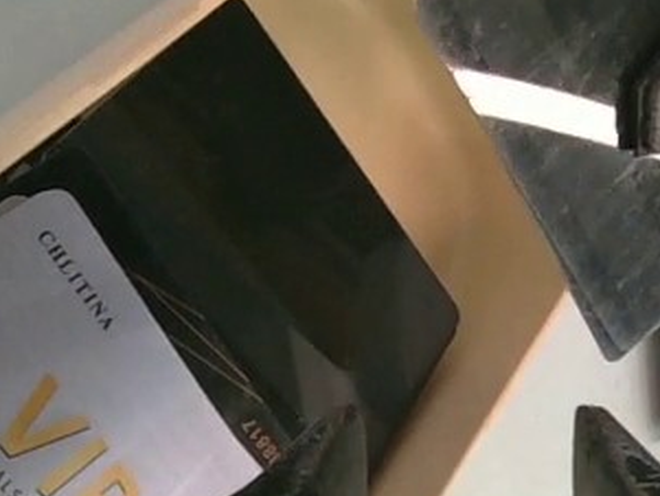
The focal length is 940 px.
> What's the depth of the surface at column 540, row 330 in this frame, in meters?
Approximately 0.21 meters
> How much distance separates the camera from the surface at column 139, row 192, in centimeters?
Approximately 16 centimeters
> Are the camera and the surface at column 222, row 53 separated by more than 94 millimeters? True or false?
True
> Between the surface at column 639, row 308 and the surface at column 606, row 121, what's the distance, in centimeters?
Approximately 4 centimeters
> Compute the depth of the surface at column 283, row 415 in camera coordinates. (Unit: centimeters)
Approximately 18 centimeters
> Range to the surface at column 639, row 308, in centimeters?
Approximately 17 centimeters
